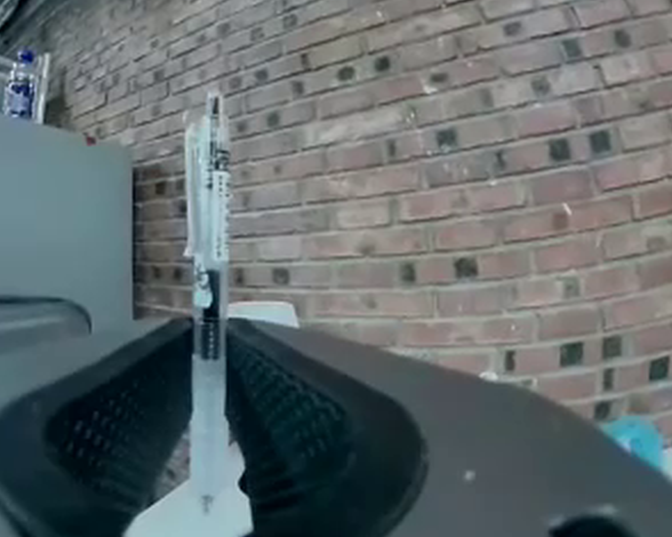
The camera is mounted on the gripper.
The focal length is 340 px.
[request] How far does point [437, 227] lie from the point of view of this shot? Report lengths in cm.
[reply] 66 cm.
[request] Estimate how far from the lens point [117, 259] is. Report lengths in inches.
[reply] 29 in.
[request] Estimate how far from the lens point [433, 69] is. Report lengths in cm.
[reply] 62 cm.
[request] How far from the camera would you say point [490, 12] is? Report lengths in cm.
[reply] 57 cm.
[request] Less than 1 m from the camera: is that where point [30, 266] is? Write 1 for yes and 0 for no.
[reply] 1
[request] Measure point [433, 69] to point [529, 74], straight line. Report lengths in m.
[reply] 0.18 m.
